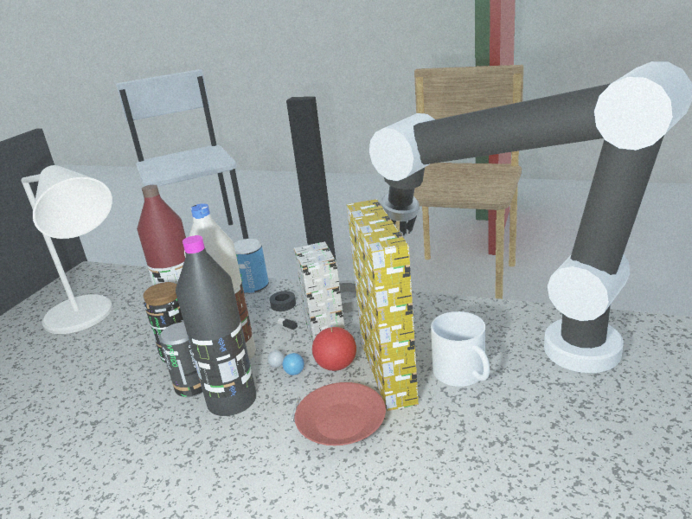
Query: Where along the depth axis is the ball at (293, 363), counting from the camera in m? Tell me briefly.
Result: Approximately 1.053 m.
Query: For this image, is the bottle at (214, 331) less than 1.4 m away from the camera? Reply YES or NO.
Result: YES.
Query: Does pixel (400, 372) appear deeper in the image than the can at (252, 265)? Reply YES or NO.
Result: NO.
Query: Quick one: depth of pixel (383, 205) in m? Tell me briefly.
Result: Depth: 1.156 m.
Query: Estimate the distance from the camera to pixel (595, 298). Use m. Tell me briefly.
Result: It's roughly 0.930 m from the lens.
Query: Depth reading at pixel (425, 355) in m? Tell me briefly.
Result: Roughly 1.089 m from the viewpoint.
